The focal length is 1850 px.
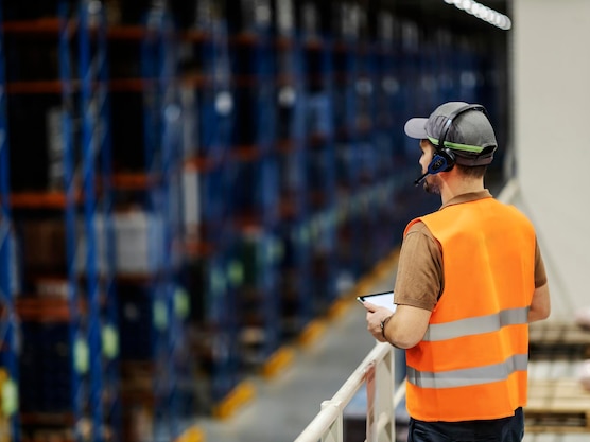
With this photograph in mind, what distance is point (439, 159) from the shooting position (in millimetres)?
5284

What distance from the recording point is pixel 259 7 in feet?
72.0

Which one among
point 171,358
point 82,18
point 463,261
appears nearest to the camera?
point 463,261

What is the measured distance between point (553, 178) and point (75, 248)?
4817 millimetres

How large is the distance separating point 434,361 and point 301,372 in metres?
16.8

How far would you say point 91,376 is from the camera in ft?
48.6

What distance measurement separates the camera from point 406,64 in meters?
37.3

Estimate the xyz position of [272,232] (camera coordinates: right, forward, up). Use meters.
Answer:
(-0.28, 22.34, -0.14)

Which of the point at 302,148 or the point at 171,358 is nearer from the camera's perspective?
the point at 171,358

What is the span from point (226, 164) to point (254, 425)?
2802mm

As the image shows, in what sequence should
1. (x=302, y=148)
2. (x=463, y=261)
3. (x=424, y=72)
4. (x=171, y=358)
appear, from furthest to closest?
(x=424, y=72), (x=302, y=148), (x=171, y=358), (x=463, y=261)

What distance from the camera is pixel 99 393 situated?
14.8m

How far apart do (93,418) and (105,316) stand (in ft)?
5.83

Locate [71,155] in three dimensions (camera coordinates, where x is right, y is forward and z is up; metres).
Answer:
(-1.75, 14.48, 0.52)

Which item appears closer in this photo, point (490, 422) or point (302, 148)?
point (490, 422)

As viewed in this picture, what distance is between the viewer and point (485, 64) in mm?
56704

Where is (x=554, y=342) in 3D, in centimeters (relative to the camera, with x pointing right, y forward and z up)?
(147, 1048, -69)

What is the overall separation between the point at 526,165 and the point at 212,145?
323 inches

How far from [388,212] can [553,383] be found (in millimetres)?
24608

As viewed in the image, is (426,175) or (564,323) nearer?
(426,175)

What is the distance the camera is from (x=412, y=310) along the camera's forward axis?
5.14m

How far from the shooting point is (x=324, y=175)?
2687 centimetres

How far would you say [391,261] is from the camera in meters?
33.4
